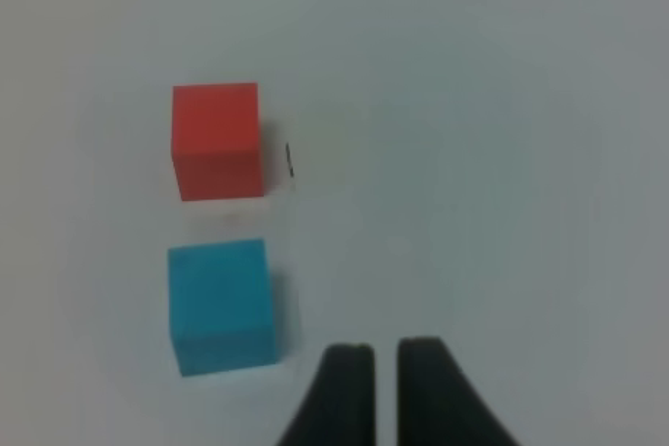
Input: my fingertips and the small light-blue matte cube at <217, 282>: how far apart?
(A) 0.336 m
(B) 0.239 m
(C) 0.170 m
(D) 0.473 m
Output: (B) 0.239 m
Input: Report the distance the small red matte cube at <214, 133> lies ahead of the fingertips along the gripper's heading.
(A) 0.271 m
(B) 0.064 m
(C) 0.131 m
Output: (A) 0.271 m
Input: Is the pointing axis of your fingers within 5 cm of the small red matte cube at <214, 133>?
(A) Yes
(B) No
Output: (B) No
